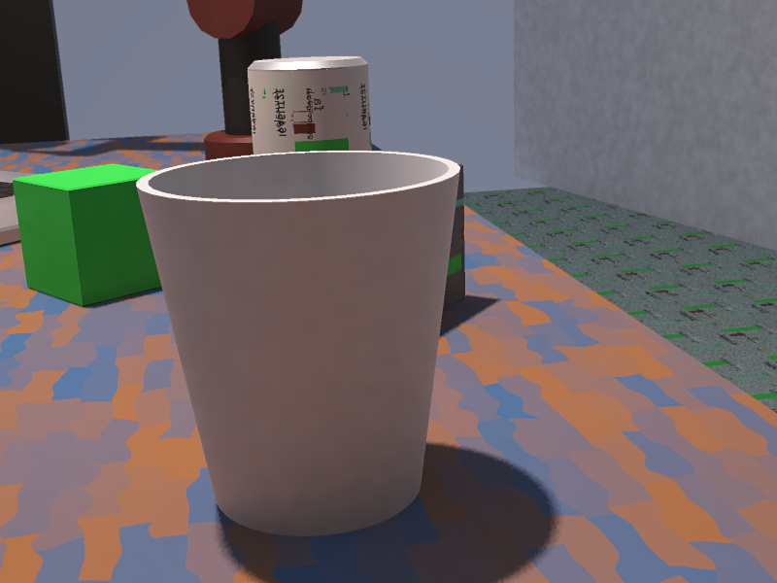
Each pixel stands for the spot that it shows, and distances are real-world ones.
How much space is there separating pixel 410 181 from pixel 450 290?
6.79 inches

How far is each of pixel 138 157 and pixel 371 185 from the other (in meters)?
0.777

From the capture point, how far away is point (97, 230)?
1.596 ft

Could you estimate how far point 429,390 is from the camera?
275mm

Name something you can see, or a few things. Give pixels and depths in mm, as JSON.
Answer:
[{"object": "cup", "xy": [307, 325], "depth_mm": 240}]

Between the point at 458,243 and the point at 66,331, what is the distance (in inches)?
7.32

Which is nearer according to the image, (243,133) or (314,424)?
(314,424)

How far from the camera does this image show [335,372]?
9.69 inches

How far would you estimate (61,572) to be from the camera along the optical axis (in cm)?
25.1

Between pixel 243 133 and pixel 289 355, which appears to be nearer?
pixel 289 355

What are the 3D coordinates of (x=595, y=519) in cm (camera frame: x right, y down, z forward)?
(5.7, 6.2, 26.8)

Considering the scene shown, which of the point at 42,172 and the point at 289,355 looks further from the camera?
the point at 42,172

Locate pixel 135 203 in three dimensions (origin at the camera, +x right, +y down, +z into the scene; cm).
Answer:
(-12.8, -4.5, 49.9)

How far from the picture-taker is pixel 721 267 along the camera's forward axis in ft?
11.514

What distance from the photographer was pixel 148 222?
25.4cm

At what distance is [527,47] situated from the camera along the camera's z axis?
17.262ft

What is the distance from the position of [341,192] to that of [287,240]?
8.1 centimetres

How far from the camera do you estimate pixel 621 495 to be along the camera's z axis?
281 millimetres
